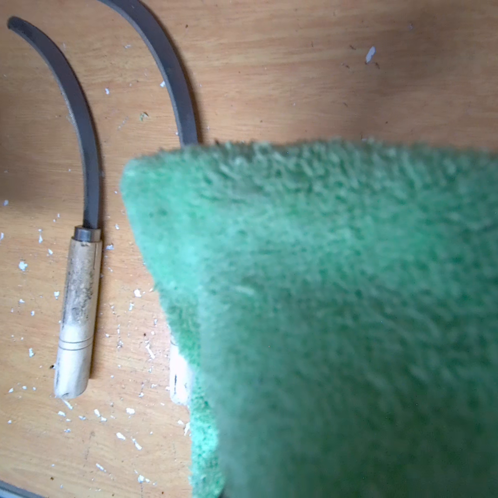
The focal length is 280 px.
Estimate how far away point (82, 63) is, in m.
0.208
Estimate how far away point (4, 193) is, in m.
0.245
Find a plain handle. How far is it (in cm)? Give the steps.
Position in the image: (79, 313)
Opposite edges: (69, 398), (87, 241)
Span in pixels = √((87 − 69)² + (398 − 241)²) = 158 px
True span ≈ 12.7 cm
Distance = focal length × true span ÷ span in pixels = 280 × 12.7 ÷ 158 = 22.5 cm
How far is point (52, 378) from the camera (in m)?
0.266
